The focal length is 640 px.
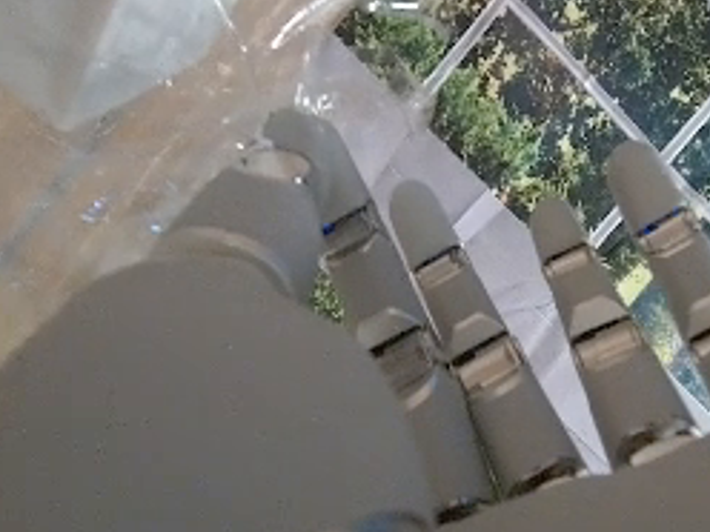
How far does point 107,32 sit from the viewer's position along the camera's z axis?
0.473 feet

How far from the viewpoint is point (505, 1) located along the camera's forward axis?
0.564m

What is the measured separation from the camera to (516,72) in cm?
56.6

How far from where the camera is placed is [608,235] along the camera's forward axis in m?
0.566

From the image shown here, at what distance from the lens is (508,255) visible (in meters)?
0.574

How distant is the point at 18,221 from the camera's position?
309mm

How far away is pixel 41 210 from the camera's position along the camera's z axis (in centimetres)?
31.9
